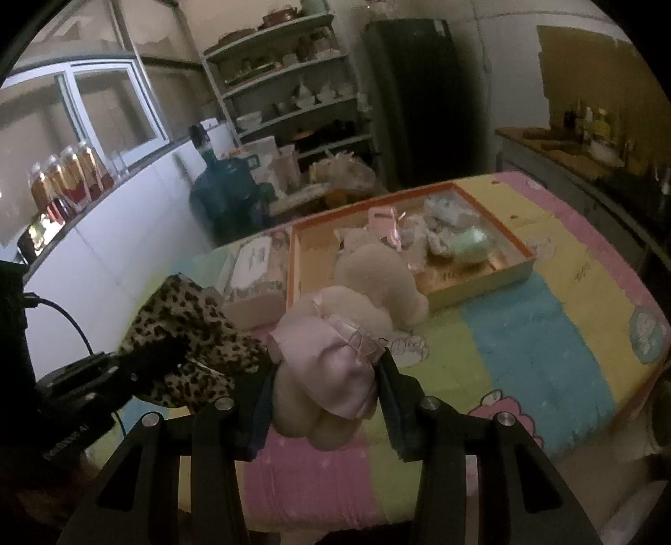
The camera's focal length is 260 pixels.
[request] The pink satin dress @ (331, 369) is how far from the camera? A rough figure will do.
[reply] 9 cm
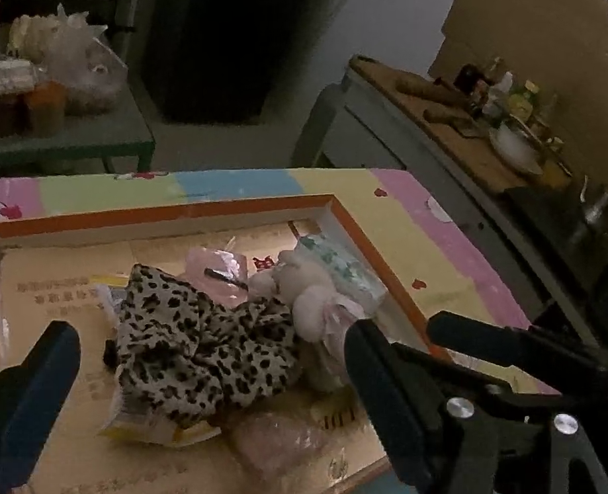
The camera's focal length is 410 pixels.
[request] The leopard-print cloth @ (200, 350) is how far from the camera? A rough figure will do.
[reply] 20 cm
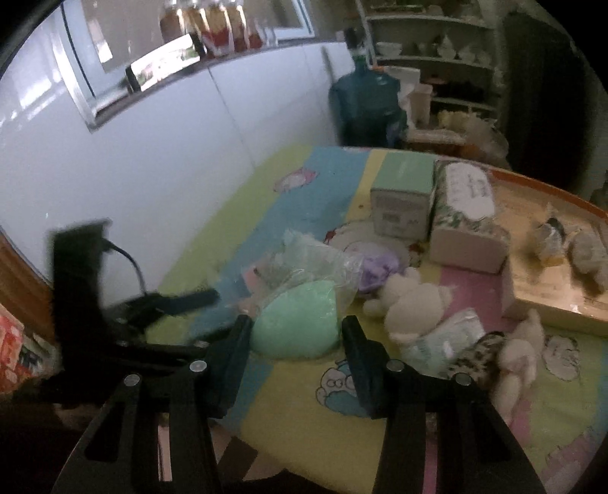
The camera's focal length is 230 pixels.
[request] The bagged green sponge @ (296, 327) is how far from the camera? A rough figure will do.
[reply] 10 cm
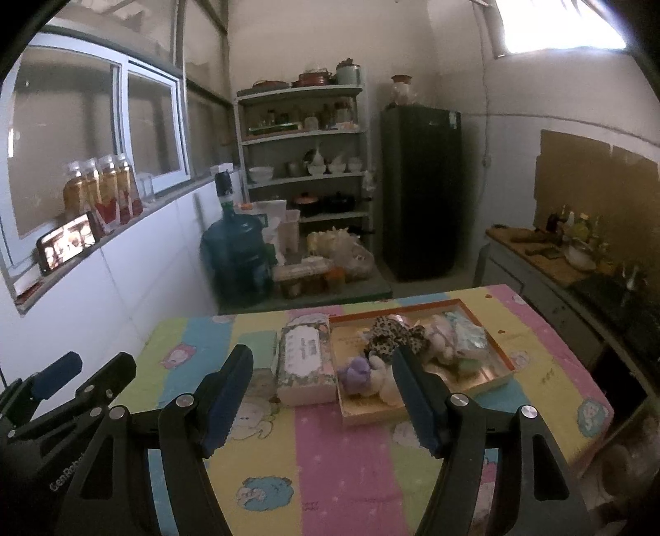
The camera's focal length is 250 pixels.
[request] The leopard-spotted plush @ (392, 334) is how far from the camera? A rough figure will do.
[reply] 40 cm
